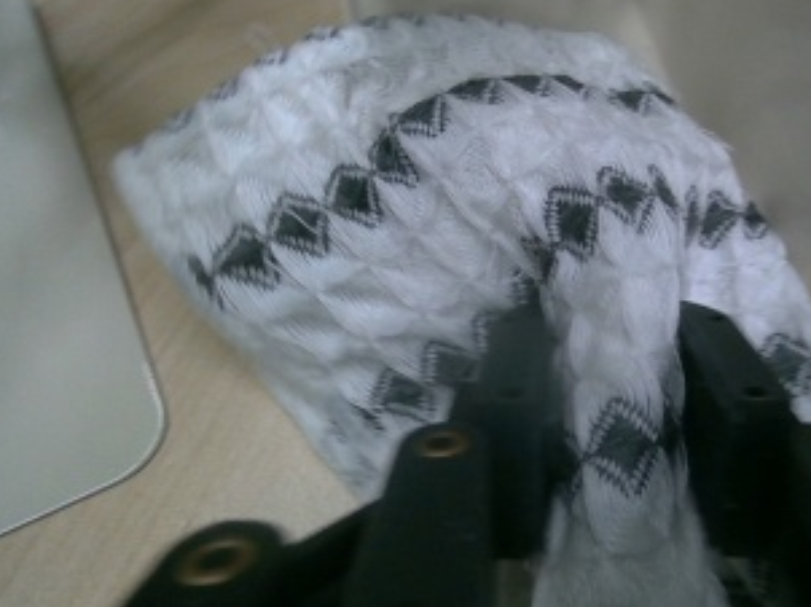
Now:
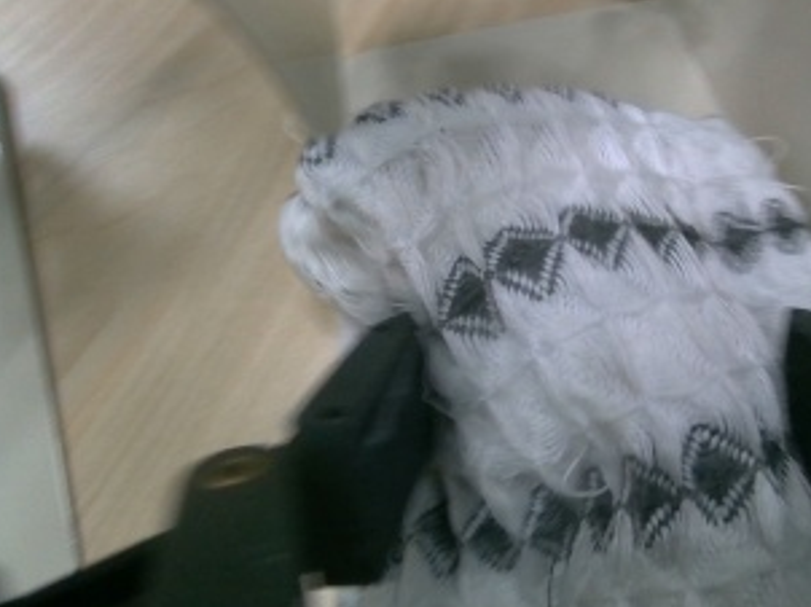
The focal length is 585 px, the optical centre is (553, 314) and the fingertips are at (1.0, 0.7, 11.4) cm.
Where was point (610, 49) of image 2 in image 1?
[582, 5]
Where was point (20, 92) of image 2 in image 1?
[57, 20]
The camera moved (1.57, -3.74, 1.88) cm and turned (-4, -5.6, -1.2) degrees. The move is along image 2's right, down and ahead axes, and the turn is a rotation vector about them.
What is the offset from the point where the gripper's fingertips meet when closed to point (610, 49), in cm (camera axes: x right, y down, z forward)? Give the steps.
In image 1: (582, 5)
Lens distortion: small
With the camera's turn undone = (582, 5) rotated by (4, 5.6, 1.2) degrees = (649, -52)
Shift in y = -52 - 49 = -101 px
Pixels from centre = -52 - 314 = -366 px
Depth = (focal length × move down - pixels from centre × move ahead) / shift = (585 × (-3.74) - (-366) × 1.88) / (-101) = (-2187.9 - (-688.08)) / (-101) = -1499.82 / (-101) = 14.8 cm
Right of the camera = (x - centre x) × depth / focal length = (610 - 553) × 14.8 / 585 = 1.4 cm
Down from the camera = (y - centre y) × depth / focal length = (49 - 314) × 14.8 / 585 = -6.7 cm
Offset = (right, down, depth) - fingertips = (1.4, -6.7, 14.8) - (1.0, 0.7, 11.4) = (0.4, -7.4, 3.4) cm
Between the fingers? no
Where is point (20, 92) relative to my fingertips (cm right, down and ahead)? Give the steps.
In image 1: (57, 20)
Lens distortion: small
With the camera's turn undone = (57, 20) rotated by (4, 5.6, 1.2) degrees = (138, -18)
Shift in x = 138 - 20 = 118 px
Pixels from centre = 138 - 553 = -415 px
Depth = (focal length × move right - pixels from centre × move ahead) / shift = (585 × 1.57 - (-415) × 1.88) / 118 = (918.45 - (-780.2)) / 118 = 1698.65 / 118 = 14.4 cm
Right of the camera = (x - centre x) × depth / focal length = (20 - 553) × 14.4 / 585 = -13.1 cm
Down from the camera = (y - centre y) × depth / focal length = (92 - 314) × 14.4 / 585 = -5.5 cm
Offset = (right, down, depth) - fingertips = (-13.1, -5.5, 14.4) - (1.0, 0.7, 11.4) = (-14.1, -6.2, 3.0) cm
Between the fingers? no
